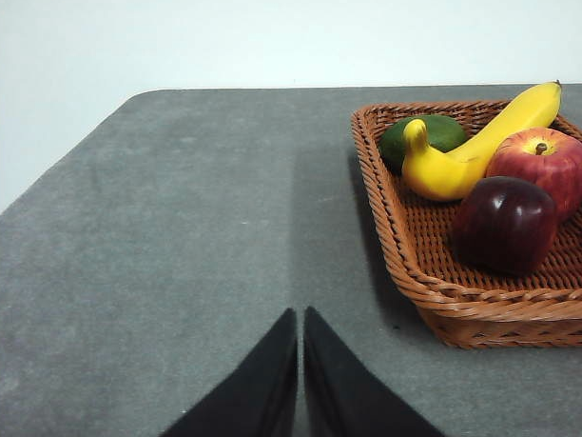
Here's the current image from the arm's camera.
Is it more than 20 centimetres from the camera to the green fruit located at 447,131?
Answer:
Yes
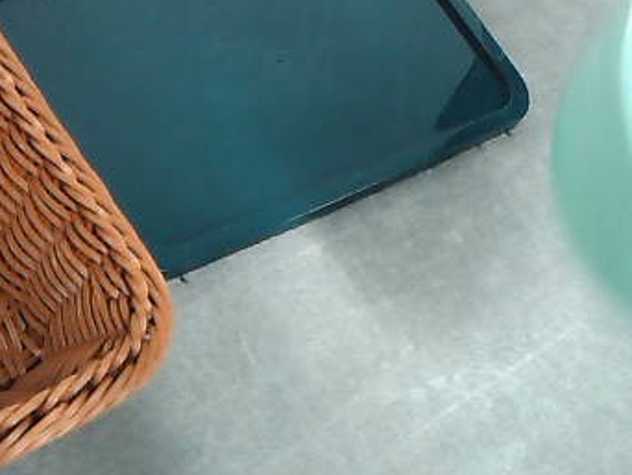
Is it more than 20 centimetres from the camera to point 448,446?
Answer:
Yes
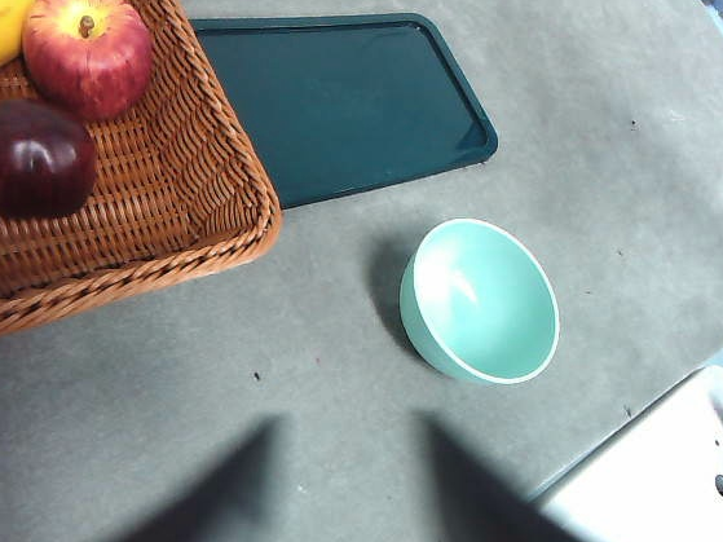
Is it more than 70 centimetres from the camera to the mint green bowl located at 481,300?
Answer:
No
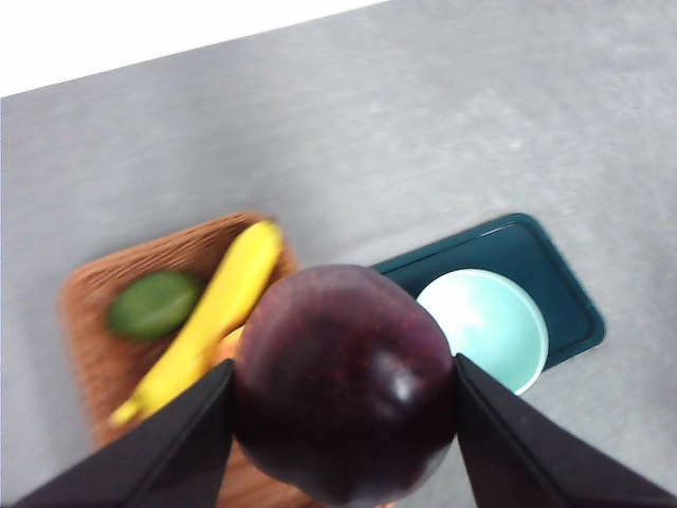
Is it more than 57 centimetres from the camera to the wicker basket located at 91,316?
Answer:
No
